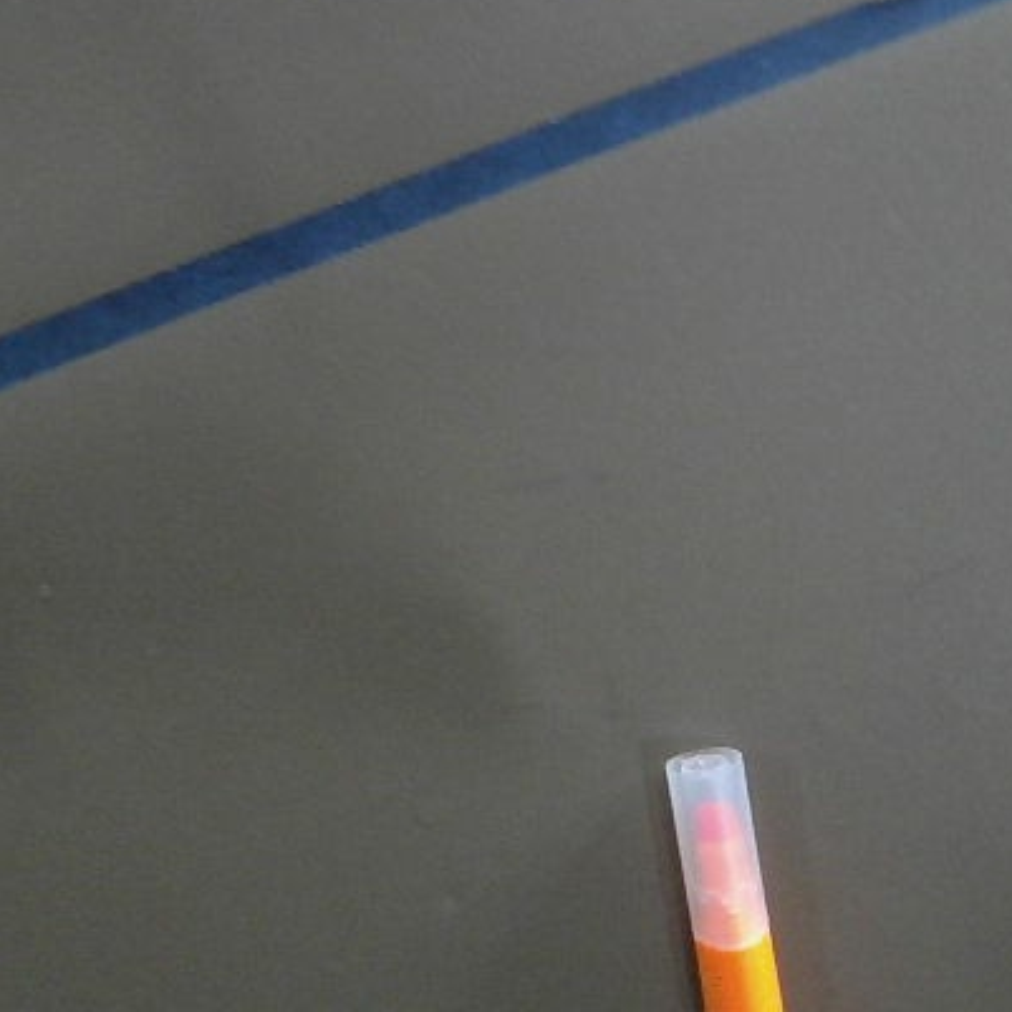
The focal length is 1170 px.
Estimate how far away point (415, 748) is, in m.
0.24
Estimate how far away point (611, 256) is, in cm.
24.1
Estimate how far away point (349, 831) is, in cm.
23.9
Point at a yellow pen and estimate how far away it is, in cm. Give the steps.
Pixel: (710, 798)
Endpoints: (687, 889), (759, 877)
Size in pixels = sqrt((759 - 687)^2 + (889 - 877)^2) = 73 px
True size ≈ 1.5 cm
Distance from the camera = focal length * true size / size in pixels = 1170 * 1.5 / 73 = 24.0 cm
